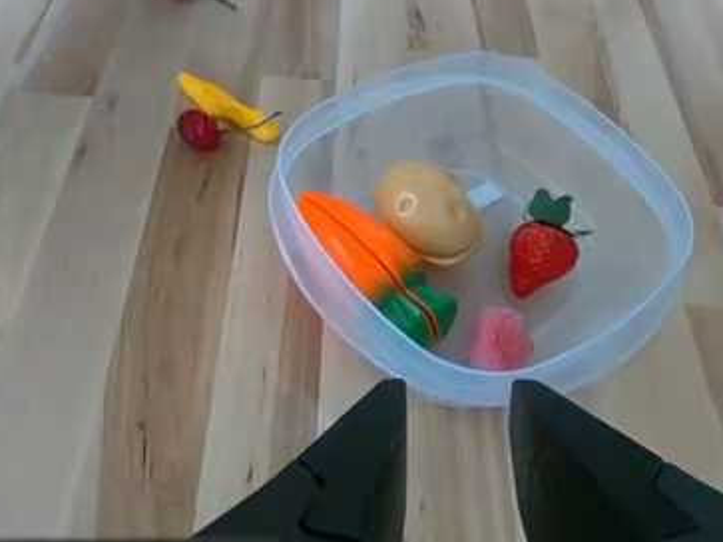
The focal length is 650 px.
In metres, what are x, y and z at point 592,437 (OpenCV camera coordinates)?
(0.030, 0.021, 0.080)

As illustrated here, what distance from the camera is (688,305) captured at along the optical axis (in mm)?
316

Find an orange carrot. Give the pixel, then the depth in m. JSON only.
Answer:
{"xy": [363, 246], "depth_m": 0.272}

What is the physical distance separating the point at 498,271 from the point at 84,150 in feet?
0.732

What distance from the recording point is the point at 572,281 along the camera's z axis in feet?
1.049

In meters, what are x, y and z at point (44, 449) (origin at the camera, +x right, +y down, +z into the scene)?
(-0.123, 0.070, 0.259)

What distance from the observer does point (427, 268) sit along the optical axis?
0.314 meters

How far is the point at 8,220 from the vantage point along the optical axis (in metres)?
0.321

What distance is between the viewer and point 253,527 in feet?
0.198

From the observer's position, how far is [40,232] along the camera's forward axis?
1.044 ft

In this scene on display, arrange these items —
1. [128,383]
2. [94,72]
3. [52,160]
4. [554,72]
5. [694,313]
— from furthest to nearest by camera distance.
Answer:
1. [554,72]
2. [94,72]
3. [52,160]
4. [694,313]
5. [128,383]

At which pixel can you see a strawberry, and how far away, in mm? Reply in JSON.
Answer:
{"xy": [542, 254], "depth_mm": 285}

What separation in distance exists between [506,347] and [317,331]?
8.6cm

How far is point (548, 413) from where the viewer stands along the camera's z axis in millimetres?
89

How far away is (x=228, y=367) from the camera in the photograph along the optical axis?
11.15 inches

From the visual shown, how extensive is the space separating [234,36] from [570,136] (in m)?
0.215

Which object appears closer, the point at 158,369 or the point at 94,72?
the point at 158,369

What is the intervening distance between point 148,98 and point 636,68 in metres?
0.311

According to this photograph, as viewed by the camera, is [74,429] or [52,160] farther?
[52,160]
